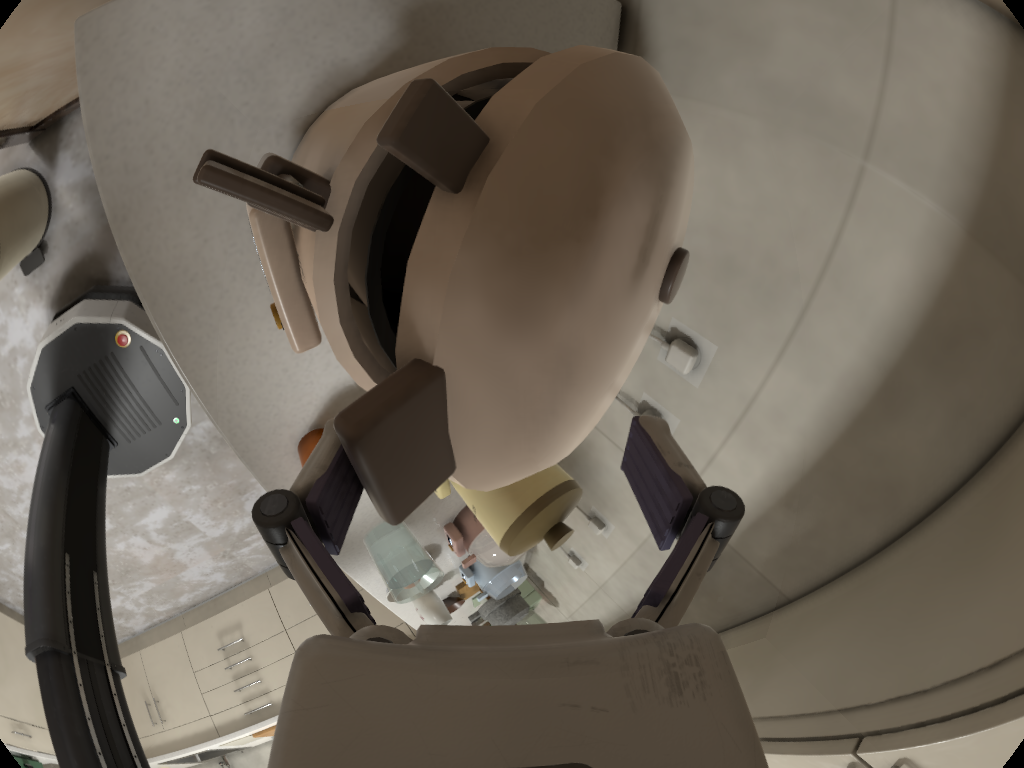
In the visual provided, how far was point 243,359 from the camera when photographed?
0.298 m

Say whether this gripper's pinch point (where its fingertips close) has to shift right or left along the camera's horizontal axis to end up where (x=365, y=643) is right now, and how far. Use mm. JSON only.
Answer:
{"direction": "left", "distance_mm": 18}

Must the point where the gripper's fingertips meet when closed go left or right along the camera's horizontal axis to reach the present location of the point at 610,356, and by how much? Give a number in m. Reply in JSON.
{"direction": "right", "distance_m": 0.054}

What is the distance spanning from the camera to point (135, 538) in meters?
1.000

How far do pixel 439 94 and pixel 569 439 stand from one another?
0.177m

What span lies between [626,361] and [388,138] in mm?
196

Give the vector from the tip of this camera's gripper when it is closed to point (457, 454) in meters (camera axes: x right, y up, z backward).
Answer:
(-0.016, -0.005, -0.007)

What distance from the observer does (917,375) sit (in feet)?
0.743

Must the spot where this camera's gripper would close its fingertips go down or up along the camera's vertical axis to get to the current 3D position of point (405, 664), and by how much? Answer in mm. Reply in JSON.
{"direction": "down", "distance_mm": 19}

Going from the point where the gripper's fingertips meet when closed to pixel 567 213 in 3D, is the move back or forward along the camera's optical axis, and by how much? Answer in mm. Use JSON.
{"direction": "back", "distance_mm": 34}

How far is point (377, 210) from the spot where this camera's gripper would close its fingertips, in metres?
0.131

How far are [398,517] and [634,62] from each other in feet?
0.662

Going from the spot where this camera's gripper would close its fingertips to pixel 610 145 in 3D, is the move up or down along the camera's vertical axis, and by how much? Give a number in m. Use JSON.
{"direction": "up", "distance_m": 0.098}

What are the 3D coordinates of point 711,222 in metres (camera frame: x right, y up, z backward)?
(0.237, 0.192, -0.375)

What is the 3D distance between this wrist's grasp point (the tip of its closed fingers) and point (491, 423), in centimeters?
0.8

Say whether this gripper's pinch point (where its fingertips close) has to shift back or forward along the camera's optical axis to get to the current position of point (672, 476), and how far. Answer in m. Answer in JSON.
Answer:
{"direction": "back", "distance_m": 0.033}

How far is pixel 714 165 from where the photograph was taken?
1.098 feet

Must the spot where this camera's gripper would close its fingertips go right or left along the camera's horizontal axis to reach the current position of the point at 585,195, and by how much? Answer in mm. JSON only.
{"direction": "right", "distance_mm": 27}

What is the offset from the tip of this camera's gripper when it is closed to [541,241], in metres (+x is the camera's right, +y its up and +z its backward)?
(0.013, 0.062, 0.033)

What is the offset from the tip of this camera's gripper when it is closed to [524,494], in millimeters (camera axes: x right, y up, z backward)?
(21, -122, -339)
